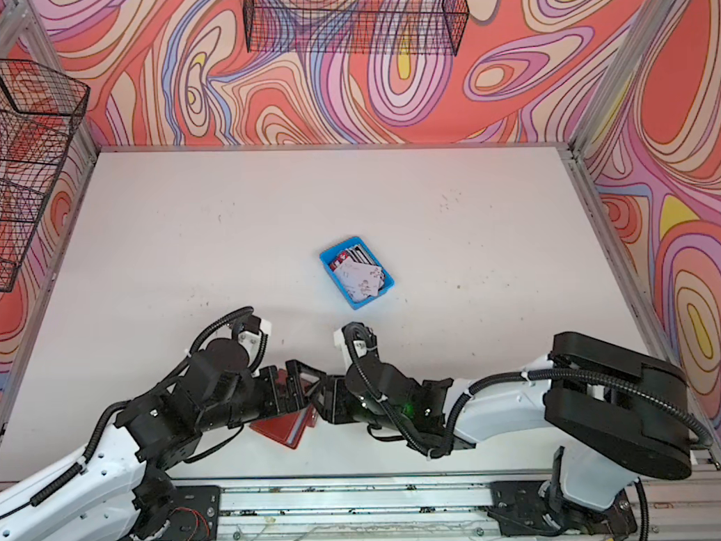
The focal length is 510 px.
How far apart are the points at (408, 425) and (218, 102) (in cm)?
82.0
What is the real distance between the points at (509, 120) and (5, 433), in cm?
120.7
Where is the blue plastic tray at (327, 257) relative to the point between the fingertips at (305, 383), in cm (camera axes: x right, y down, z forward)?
3.8, -16.7, 22.5
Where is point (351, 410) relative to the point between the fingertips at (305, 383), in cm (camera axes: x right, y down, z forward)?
6.8, 2.6, -3.6
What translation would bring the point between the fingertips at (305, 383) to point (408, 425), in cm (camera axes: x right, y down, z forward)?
13.6, 0.9, -12.4
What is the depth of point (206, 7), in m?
1.007
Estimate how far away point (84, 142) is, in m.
1.225
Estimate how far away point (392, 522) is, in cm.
74.2
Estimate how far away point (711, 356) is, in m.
0.869
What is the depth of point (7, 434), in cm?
82.4
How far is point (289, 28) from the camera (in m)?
1.052
